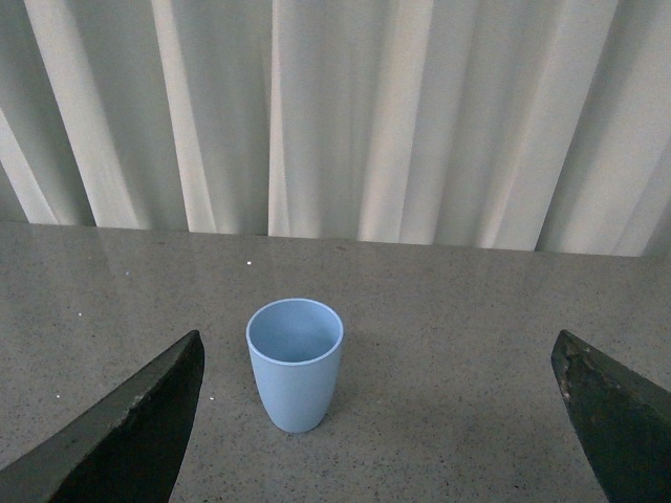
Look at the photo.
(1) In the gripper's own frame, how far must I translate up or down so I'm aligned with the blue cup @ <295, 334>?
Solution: down 191mm
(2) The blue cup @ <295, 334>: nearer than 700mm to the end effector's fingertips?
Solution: yes
